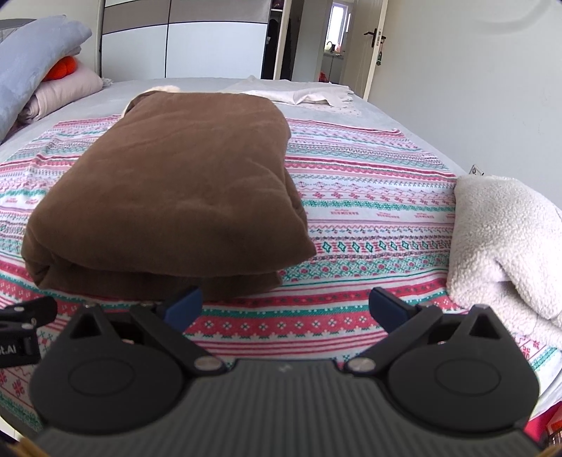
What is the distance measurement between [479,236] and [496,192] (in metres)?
0.117

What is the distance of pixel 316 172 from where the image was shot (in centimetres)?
43.4

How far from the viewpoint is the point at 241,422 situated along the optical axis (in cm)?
4.0

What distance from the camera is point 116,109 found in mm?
708

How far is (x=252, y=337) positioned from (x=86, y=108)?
110.6 cm

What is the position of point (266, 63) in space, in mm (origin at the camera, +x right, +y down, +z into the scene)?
(-153, -1415, 1897)

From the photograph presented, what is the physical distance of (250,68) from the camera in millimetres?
1891

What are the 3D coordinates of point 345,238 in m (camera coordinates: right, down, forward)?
(0.073, 0.010, 0.305)

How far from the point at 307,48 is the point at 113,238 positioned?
393.4cm

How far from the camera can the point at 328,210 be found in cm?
35.0

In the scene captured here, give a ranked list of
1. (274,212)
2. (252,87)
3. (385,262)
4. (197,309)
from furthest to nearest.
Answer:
(252,87) → (385,262) → (274,212) → (197,309)

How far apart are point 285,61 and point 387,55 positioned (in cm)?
191.8

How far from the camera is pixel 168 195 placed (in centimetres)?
17.9

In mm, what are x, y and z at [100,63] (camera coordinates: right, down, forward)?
(-1749, -1581, 1636)

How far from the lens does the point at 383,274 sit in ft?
0.873

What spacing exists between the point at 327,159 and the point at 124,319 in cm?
46.2

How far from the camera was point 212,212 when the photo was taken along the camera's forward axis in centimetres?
16.4

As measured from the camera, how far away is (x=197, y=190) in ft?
0.607

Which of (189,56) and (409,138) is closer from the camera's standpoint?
(409,138)

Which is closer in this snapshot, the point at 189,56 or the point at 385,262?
the point at 385,262

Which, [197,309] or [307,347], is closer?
[197,309]

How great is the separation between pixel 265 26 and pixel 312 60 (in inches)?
72.16

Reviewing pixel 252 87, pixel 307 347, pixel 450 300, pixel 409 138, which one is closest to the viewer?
pixel 307 347
